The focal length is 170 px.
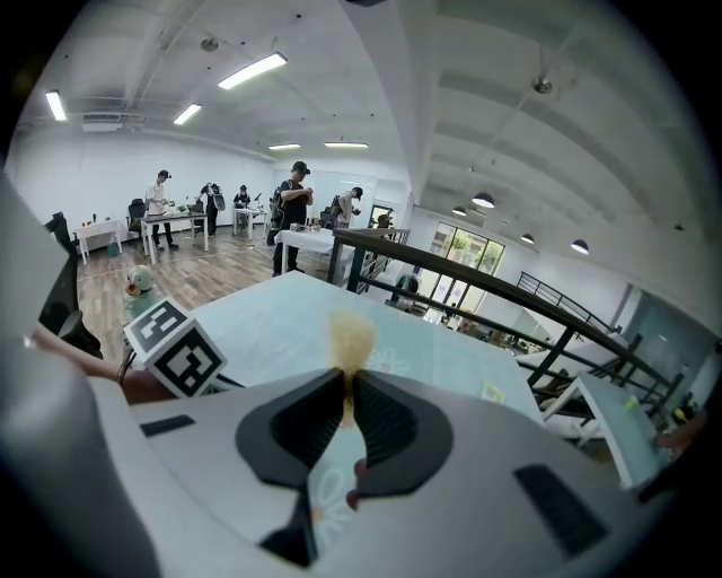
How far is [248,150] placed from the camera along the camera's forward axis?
3.61m

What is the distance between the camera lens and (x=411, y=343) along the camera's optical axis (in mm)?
543

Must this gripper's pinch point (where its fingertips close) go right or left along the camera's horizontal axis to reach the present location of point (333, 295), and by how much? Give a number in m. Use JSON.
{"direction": "left", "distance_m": 0.075}

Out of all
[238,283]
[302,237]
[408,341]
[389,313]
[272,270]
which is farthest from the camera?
[272,270]

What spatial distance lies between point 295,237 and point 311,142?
165.41 inches

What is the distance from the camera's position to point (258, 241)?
13.127ft

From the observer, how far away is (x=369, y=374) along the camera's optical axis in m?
0.10

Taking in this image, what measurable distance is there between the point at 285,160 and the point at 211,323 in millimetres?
5891

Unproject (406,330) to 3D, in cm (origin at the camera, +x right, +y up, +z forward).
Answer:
(20.5, -15.6, 61.0)

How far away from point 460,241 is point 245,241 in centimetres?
674.3

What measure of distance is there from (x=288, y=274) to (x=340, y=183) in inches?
185.69

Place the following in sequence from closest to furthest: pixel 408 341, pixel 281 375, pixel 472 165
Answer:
pixel 281 375
pixel 408 341
pixel 472 165

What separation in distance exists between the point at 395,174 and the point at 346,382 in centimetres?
526.1

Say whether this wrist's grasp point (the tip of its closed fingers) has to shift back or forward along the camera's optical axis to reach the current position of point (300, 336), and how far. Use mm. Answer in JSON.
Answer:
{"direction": "forward", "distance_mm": 373}

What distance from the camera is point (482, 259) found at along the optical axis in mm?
5255

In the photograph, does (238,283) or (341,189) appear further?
(341,189)

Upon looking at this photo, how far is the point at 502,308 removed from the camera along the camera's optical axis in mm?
4483

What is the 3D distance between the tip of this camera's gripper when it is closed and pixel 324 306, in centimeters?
55.2

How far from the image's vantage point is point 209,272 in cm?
214.8

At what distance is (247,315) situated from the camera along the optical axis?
0.50 metres

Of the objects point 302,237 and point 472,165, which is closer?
point 302,237

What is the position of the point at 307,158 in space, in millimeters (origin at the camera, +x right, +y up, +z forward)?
(-1326, 3885, 4294)

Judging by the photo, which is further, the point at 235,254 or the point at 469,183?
the point at 469,183

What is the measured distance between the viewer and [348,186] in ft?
14.76

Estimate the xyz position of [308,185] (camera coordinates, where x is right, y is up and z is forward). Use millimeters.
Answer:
(-1304, 3102, 4612)

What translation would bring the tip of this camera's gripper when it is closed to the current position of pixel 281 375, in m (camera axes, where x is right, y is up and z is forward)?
(-0.155, -0.147, 0.245)

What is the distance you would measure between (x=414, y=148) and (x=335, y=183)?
3.31 m
